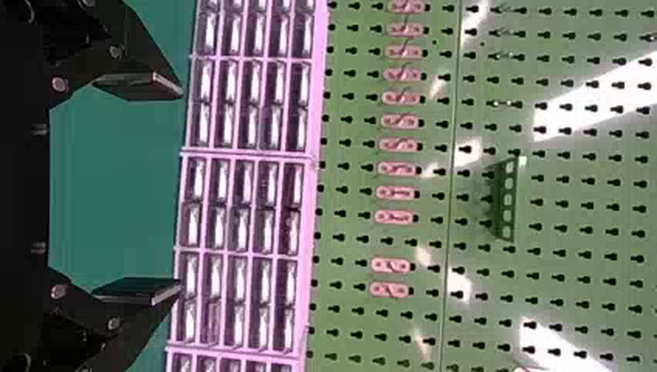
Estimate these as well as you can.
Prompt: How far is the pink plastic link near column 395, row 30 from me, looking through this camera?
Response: Seen from the camera, the pink plastic link near column 395, row 30 lies at a depth of 70.9 centimetres.

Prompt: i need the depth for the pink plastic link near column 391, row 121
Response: From where the picture was taken, the pink plastic link near column 391, row 121 is about 70.2 centimetres away.

